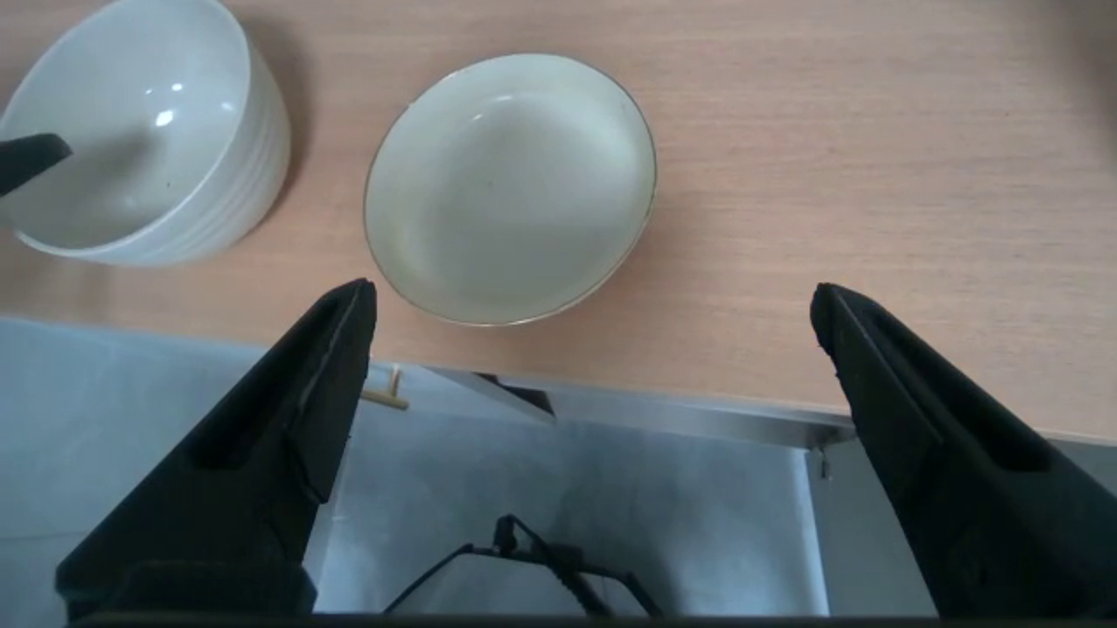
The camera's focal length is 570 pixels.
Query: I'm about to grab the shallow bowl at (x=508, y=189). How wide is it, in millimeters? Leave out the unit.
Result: 143
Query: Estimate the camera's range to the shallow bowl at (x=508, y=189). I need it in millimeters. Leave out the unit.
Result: 291
